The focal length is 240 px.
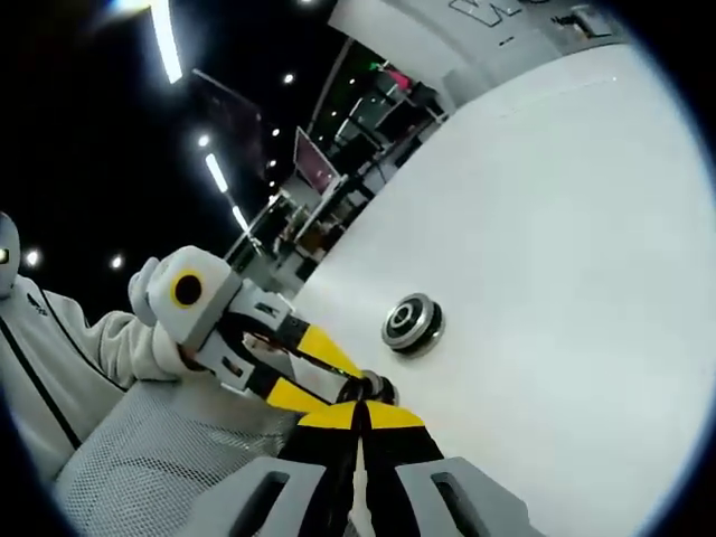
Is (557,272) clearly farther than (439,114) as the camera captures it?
No

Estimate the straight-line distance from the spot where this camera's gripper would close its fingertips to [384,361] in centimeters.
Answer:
4.9

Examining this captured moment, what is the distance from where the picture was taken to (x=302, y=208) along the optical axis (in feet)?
14.420

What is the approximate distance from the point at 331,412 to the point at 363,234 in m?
0.441

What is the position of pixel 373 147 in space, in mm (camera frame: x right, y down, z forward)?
(150, -1765, 2643)

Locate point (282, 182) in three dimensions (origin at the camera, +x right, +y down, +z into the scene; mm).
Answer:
(-1701, -2225, 4578)

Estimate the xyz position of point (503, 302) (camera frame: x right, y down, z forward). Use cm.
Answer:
(8.3, 1.0, 12.0)

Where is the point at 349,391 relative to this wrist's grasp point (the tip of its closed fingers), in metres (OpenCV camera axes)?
(-0.012, 0.006, 0.018)

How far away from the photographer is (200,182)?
2.743 meters

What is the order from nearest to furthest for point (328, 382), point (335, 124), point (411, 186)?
point (328, 382)
point (411, 186)
point (335, 124)

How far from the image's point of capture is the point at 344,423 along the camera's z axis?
7.9cm

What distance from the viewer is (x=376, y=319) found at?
22.3 centimetres

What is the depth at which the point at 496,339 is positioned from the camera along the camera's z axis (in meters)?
0.109

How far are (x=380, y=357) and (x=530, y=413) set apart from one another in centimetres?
12.3

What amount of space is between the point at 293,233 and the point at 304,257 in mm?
486

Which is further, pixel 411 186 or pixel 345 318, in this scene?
pixel 411 186

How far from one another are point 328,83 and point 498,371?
4403 millimetres

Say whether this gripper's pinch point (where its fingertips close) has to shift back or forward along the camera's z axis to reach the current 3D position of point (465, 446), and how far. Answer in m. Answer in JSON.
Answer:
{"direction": "back", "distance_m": 0.044}

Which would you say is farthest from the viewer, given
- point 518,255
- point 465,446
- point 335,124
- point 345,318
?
point 335,124

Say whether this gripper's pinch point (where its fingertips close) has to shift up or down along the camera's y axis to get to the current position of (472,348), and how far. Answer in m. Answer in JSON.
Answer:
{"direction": "up", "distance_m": 0.027}

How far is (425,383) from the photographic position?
12.8 cm

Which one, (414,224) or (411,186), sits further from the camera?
(411,186)

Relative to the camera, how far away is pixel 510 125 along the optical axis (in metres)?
0.264

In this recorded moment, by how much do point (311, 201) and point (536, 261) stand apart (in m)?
5.067

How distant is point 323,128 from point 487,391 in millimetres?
4672

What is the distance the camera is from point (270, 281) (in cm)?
467.0

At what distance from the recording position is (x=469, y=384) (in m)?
0.105
